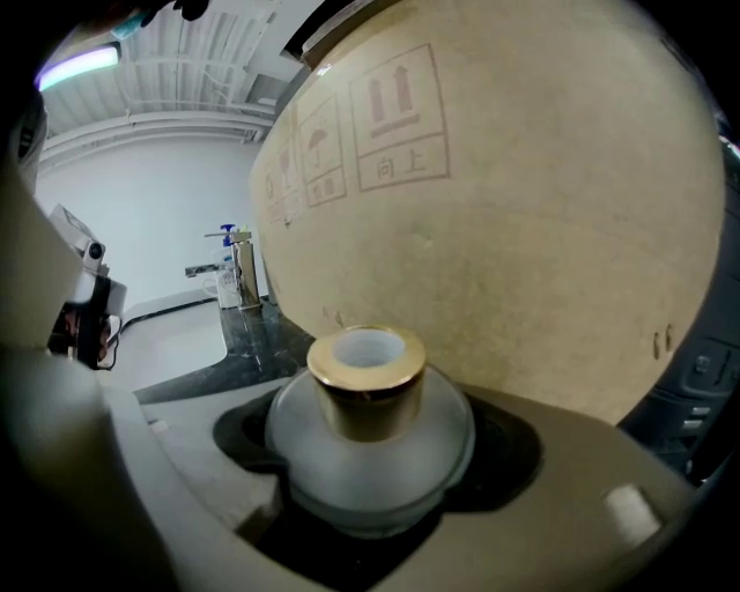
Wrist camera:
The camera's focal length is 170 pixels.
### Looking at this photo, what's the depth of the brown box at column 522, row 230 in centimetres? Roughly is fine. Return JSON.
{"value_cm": 5}

